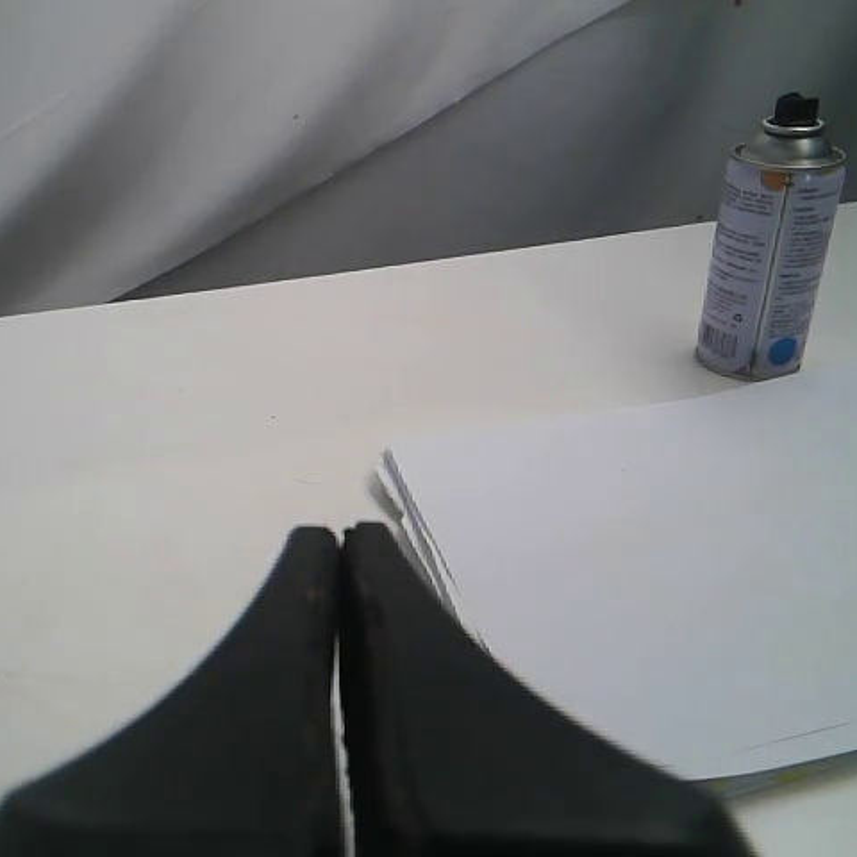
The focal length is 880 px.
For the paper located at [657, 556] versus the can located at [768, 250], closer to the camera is the paper.
